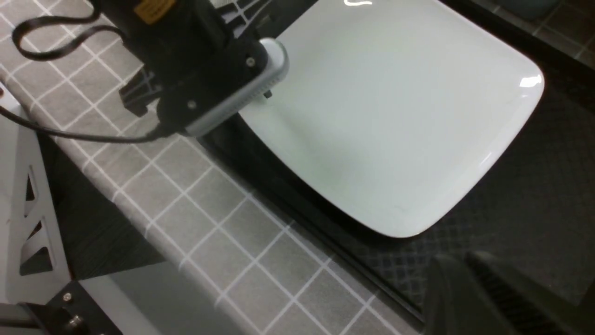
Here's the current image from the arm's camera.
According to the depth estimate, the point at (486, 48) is 428 millimeters from the camera.
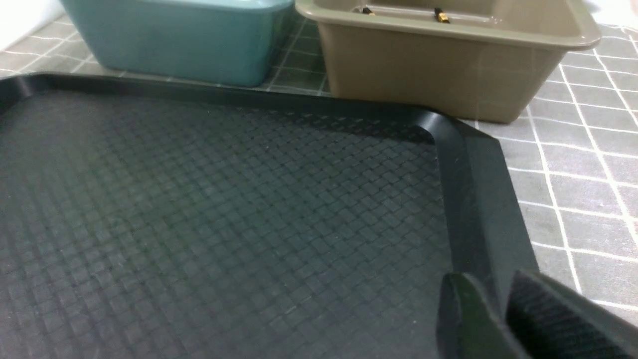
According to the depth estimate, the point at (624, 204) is 332 millimeters from the camera.
